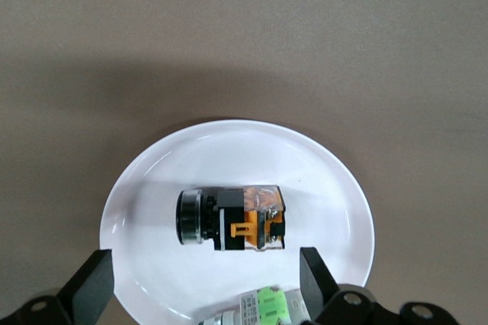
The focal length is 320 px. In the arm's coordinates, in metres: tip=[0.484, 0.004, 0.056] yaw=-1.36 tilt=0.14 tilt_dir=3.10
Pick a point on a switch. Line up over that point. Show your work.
Switch: at (229, 220)
Where the gripper would land: (209, 227)
Error right in the picture: about 0.011 m
Error up in the picture: about 0.006 m
Picture right, in the arm's axes = (cos(yaw), sin(yaw)) = (cos(-1.36), sin(-1.36)) = (0.209, -0.978)
Picture up, in the arm's axes = (-sin(yaw), cos(yaw)) = (0.978, 0.209)
Move = error right * picture right + error up * picture up = 0.011 * (0.209, -0.978) + 0.006 * (0.978, 0.209) = (0.008, -0.010) m
New position = tip + move = (0.484, 0.004) + (0.008, -0.010) = (0.492, -0.006) m
Distance to move = sqrt(0.008^2 + (-0.010)^2) = 0.013 m
Lined up before moving (within 0.02 m)? 0.013 < 0.02, so yes
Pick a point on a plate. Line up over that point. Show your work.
Plate: at (147, 203)
Where the gripper would land: (209, 227)
Error right in the picture: about -0.046 m
Error up in the picture: about 0.001 m
Picture right, in the arm's axes = (cos(yaw), sin(yaw)) = (cos(-1.36), sin(-1.36)) = (0.209, -0.978)
Picture up, in the arm's axes = (-sin(yaw), cos(yaw)) = (0.978, 0.209)
Move = error right * picture right + error up * picture up = -0.046 * (0.209, -0.978) + 0.001 * (0.978, 0.209) = (-0.009, 0.045) m
New position = tip + move = (0.484, 0.004) + (-0.009, 0.045) = (0.475, 0.049) m
Distance to move = sqrt((-0.009)^2 + 0.045^2) = 0.046 m
Lined up before moving (within 0.02 m)? 0.046 >= 0.02, so no
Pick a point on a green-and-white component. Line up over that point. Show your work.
Green-and-white component: at (262, 312)
Where the gripper would land: (209, 227)
Error right in the picture: about 0.034 m
Error up in the picture: about -0.074 m
Picture right, in the arm's axes = (cos(yaw), sin(yaw)) = (cos(-1.36), sin(-1.36)) = (0.209, -0.978)
Picture up, in the arm's axes = (-sin(yaw), cos(yaw)) = (0.978, 0.209)
Move = error right * picture right + error up * picture up = 0.034 * (0.209, -0.978) + (-0.074) * (0.978, 0.209) = (-0.065, -0.049) m
New position = tip + move = (0.484, 0.004) + (-0.065, -0.049) = (0.419, -0.045) m
Distance to move = sqrt((-0.065)^2 + (-0.049)^2) = 0.081 m
Lined up before moving (within 0.02 m)? 0.081 >= 0.02, so no
